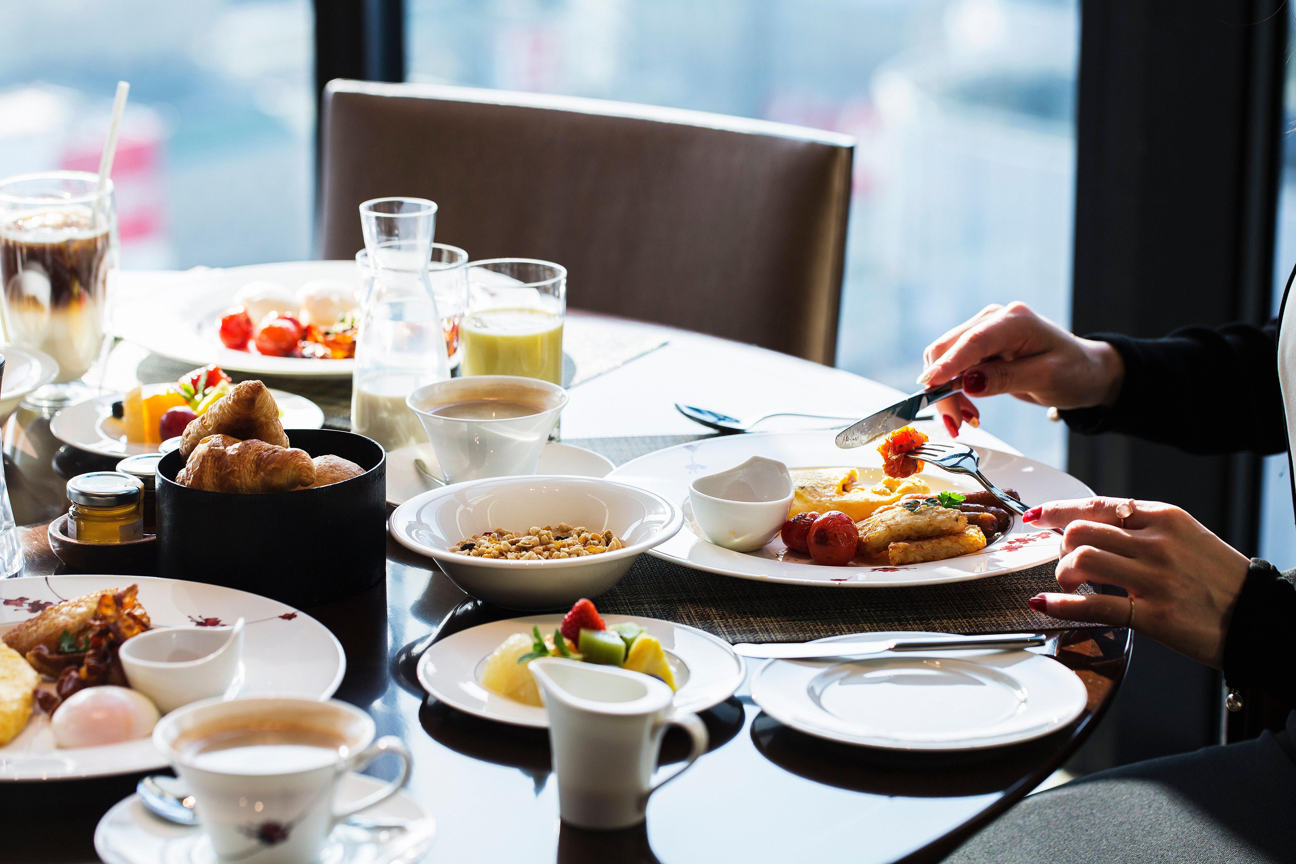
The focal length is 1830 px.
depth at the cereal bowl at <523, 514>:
1095 millimeters
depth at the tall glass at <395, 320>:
1270 millimeters
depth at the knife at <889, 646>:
967 millimeters
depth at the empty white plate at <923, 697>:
938 millimeters
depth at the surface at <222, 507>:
1000 millimeters
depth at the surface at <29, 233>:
1314 millimeters
